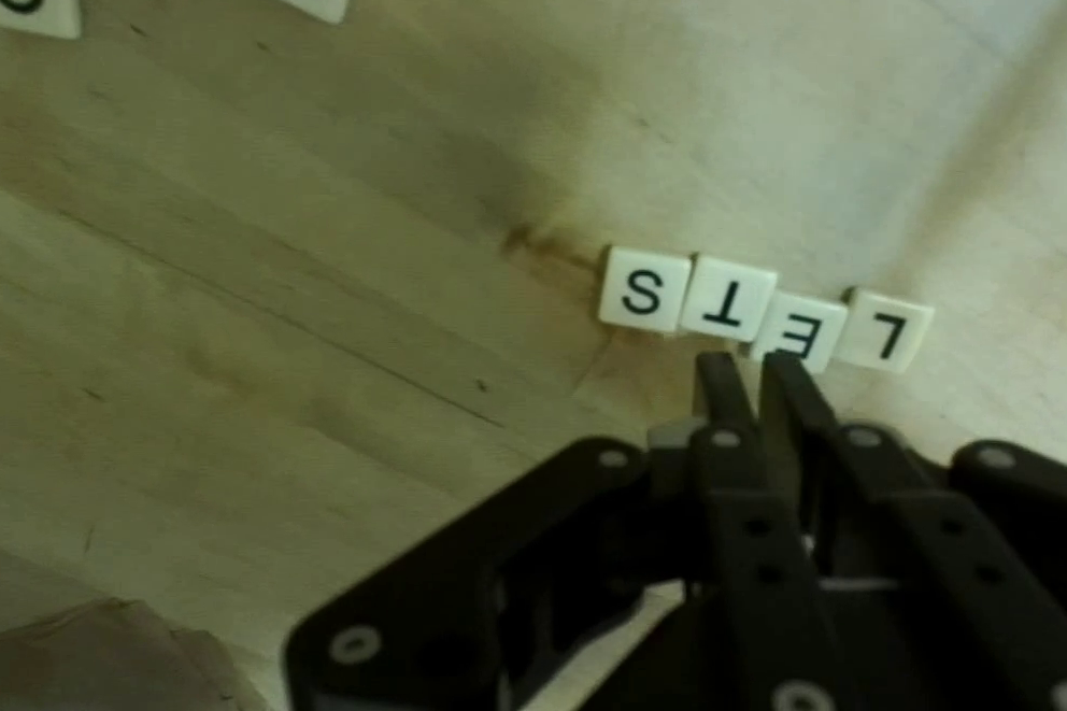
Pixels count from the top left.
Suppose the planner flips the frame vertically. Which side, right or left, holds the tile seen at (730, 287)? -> Right.
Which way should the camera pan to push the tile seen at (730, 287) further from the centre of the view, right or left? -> Left.
